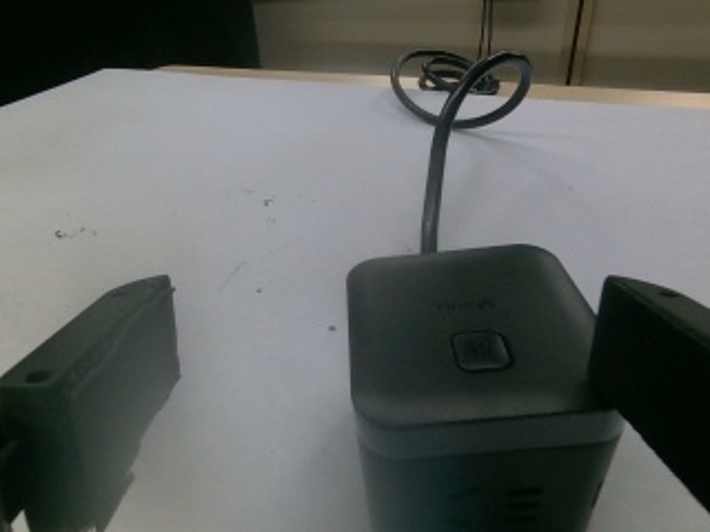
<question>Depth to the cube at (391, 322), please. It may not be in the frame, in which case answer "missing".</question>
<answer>120 mm</answer>
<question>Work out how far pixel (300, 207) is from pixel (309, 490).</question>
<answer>177 mm</answer>
